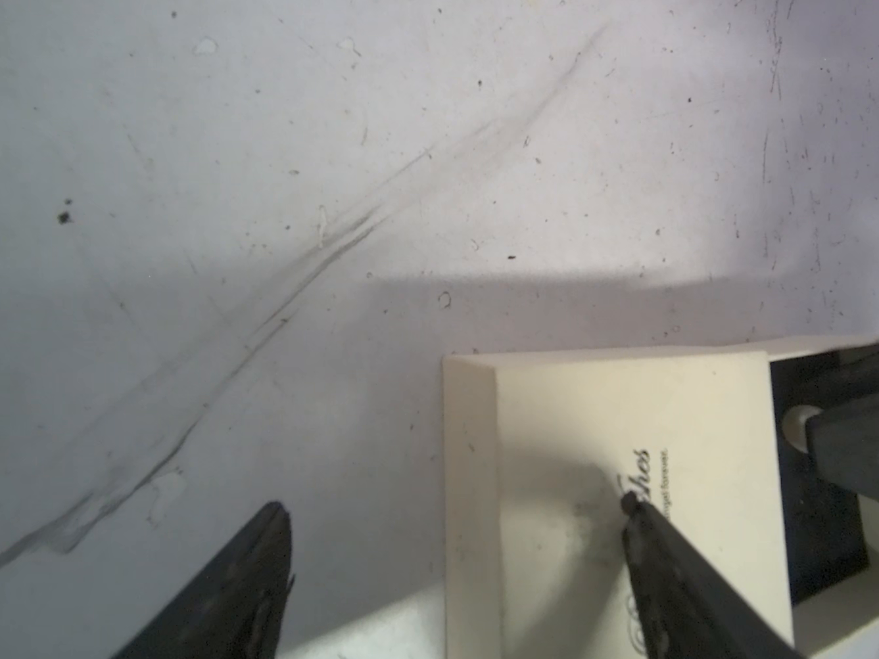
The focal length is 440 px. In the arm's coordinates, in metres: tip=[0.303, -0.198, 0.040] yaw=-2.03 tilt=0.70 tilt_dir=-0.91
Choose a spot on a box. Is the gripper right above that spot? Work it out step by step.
Box: at (565, 435)
Where the gripper would land: (464, 528)
Error right in the image: about 0.018 m
Error up in the image: about 0.019 m
Image right, in the arm's axes = (cos(yaw), sin(yaw)) = (cos(-2.03), sin(-2.03)) = (-0.443, -0.896)
Image up, in the arm's axes = (-sin(yaw), cos(yaw)) = (0.896, -0.443)
Move = error right * image right + error up * image up = 0.018 * (-0.443, -0.896) + 0.019 * (0.896, -0.443) = (0.009, -0.025) m
Goal = tip + move = (0.303, -0.198) + (0.009, -0.025) = (0.312, -0.223) m
Distance to move = sqrt(0.009^2 + (-0.025)^2) = 0.027 m
Lined up (within 0.02 m)? 0.027 >= 0.02, so no
